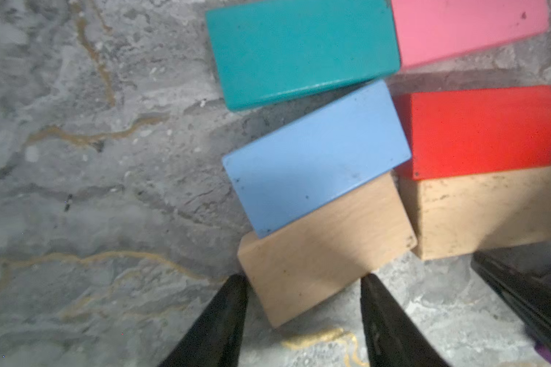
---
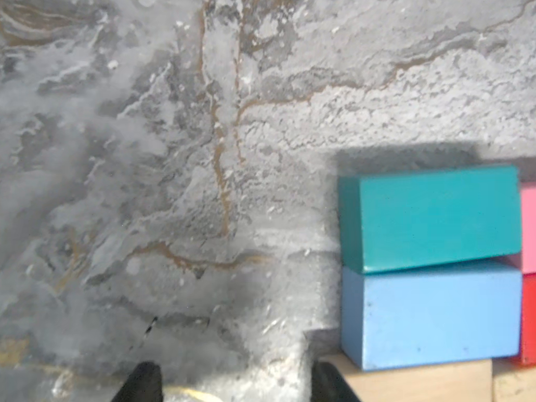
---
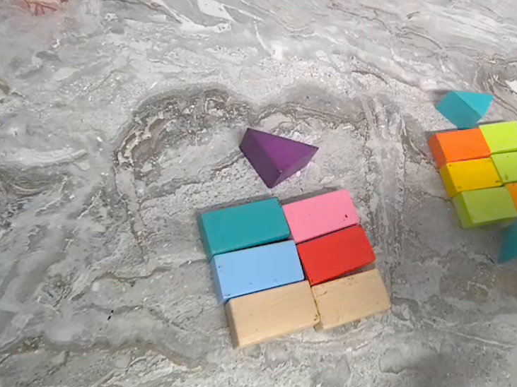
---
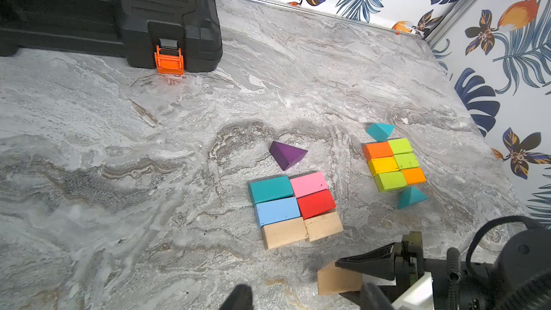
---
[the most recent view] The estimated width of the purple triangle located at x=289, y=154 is 5.0 centimetres.
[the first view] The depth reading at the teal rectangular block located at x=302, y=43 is 7.8 centimetres.
